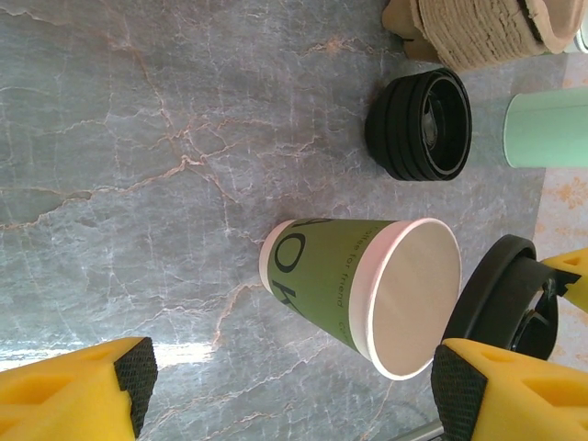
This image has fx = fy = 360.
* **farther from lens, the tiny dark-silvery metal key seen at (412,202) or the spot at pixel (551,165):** Not in frame.
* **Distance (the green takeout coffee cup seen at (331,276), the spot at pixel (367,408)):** 249 mm.
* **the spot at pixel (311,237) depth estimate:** 220 mm.
